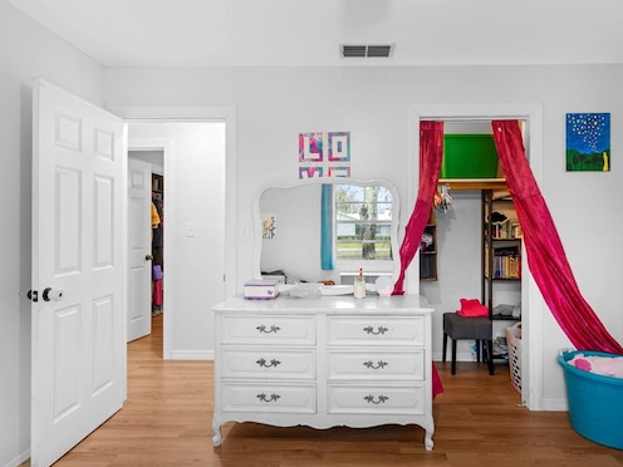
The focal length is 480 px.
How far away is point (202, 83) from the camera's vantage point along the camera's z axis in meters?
3.49

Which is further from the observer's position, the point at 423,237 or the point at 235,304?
the point at 423,237

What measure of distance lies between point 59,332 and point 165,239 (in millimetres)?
2188

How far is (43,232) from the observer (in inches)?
99.5

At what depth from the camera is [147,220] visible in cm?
581

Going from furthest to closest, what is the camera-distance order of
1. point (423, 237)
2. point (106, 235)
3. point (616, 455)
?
point (423, 237) → point (106, 235) → point (616, 455)

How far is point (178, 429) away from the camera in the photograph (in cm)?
311

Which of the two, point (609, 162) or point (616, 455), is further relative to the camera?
point (609, 162)

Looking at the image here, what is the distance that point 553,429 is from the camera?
2.97 metres

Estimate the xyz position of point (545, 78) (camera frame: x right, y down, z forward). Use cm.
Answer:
(166, -110, 327)

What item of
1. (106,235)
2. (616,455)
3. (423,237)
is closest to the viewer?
(616,455)

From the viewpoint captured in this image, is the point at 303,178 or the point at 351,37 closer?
the point at 351,37

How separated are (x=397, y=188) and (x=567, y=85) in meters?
1.40

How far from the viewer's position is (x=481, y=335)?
4085 mm

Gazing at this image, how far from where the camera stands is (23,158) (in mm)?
2689

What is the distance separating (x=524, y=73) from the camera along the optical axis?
328cm

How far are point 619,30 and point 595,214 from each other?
3.94 ft

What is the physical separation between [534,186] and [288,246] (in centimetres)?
178

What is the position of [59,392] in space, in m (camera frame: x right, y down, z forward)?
(-1.37, 0.87, 2.72)

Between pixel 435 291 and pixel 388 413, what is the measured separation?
197cm

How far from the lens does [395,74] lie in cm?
335

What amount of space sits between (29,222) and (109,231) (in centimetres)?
55

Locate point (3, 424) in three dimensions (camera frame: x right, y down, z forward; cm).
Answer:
(-156, 97, 255)
